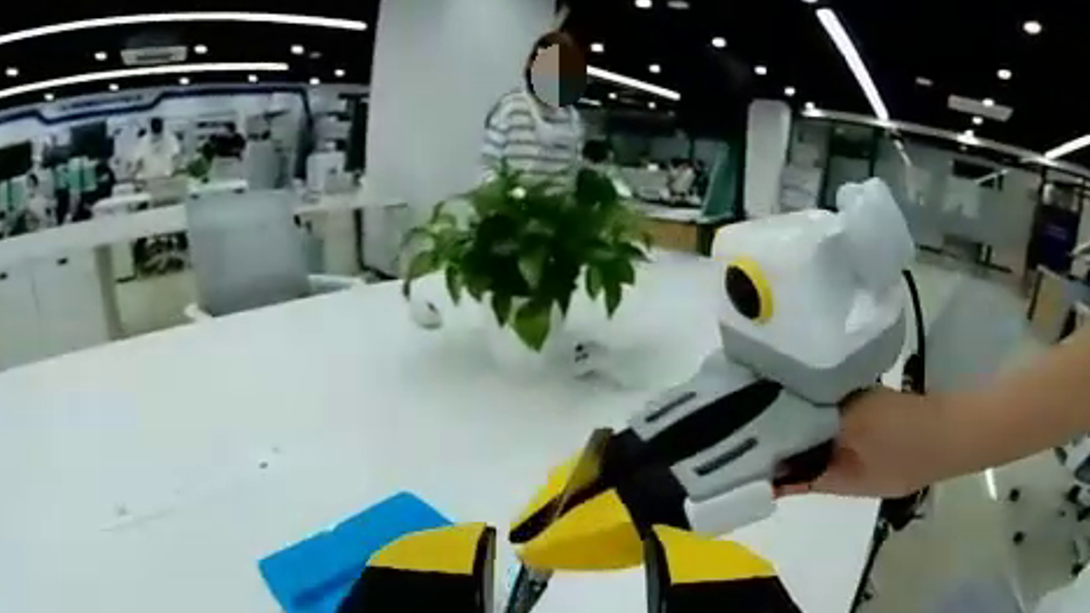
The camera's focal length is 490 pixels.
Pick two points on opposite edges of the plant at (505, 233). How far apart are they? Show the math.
Actual span ~ 33.9 cm
Edges: (440, 204), (623, 286)
Span in the image = sqrt((623 - 440)**2 + (286 - 204)**2) = 201 px
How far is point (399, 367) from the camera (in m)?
0.76
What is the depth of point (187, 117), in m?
3.77
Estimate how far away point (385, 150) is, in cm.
317.1
